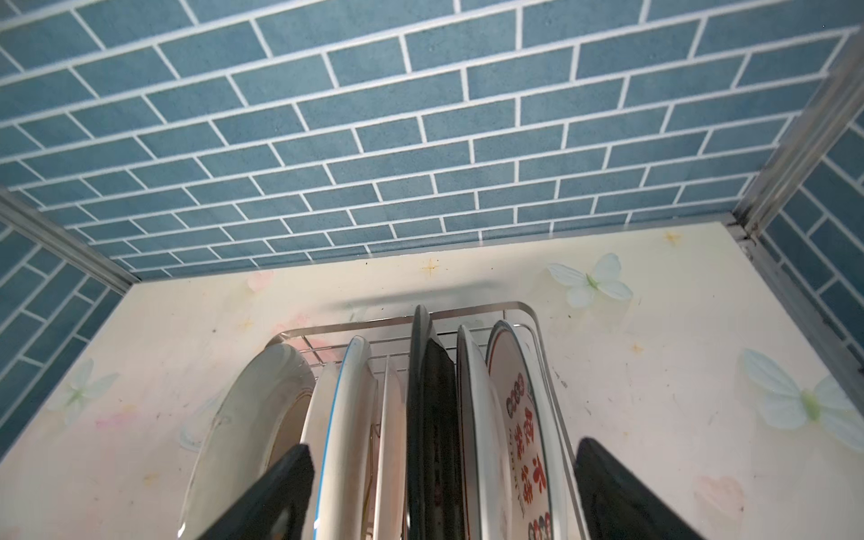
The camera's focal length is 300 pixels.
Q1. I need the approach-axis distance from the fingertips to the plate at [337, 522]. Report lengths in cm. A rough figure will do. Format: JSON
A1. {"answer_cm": 3}

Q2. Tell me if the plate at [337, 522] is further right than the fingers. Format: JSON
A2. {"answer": false}

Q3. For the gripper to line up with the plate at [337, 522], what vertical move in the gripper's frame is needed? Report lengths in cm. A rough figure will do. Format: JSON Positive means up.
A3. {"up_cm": -10}

